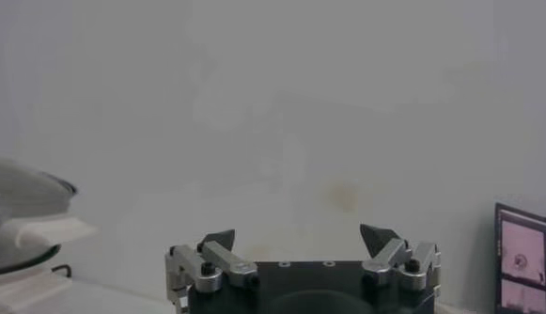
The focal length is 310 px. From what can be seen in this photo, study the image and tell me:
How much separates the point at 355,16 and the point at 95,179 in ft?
2.315

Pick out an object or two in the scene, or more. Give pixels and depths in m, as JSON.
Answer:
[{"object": "lid", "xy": [10, 204], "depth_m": 0.296}]

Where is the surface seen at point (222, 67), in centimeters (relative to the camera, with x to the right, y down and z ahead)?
(-11.5, -20.6, 72.1)

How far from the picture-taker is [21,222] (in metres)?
0.296

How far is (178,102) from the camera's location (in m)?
0.706

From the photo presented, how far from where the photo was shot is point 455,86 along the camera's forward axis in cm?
76.2

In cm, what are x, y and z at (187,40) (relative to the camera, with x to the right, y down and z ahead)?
(-19.4, -26.4, 71.9)

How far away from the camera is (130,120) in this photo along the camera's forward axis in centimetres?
69.5

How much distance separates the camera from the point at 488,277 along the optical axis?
2.377 ft

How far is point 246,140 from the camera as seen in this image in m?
0.711

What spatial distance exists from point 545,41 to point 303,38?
65.1 cm

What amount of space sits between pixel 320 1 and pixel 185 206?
57.8cm

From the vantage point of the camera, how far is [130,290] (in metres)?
0.650

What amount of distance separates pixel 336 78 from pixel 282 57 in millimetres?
138

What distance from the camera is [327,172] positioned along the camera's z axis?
2.363 ft
